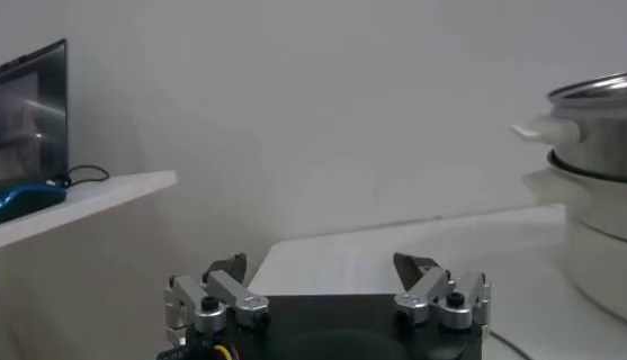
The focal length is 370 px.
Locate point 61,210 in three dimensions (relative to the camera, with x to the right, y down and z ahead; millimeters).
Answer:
(-265, 32, 377)

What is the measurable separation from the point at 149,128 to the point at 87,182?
0.762ft

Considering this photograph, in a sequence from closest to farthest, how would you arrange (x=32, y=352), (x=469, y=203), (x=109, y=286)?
(x=469, y=203) → (x=109, y=286) → (x=32, y=352)

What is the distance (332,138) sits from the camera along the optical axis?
72.0 cm

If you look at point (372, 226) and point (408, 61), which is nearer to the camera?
point (408, 61)

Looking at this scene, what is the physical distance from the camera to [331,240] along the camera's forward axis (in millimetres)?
728

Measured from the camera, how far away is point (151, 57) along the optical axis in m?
0.740

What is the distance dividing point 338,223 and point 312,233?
0.059 m

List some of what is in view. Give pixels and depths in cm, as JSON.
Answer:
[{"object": "blue mouse", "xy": [8, 201], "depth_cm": 36.0}]

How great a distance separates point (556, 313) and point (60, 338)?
1112 millimetres

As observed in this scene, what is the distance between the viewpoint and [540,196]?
397 mm

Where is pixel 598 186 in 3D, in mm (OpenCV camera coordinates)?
(256, 5, 343)

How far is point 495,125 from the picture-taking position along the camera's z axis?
26.31 inches

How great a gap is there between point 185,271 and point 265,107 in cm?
42.2

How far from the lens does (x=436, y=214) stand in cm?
72.3

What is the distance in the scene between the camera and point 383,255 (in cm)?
61.9

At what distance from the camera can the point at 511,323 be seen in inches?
15.77

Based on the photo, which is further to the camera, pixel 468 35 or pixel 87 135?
pixel 87 135
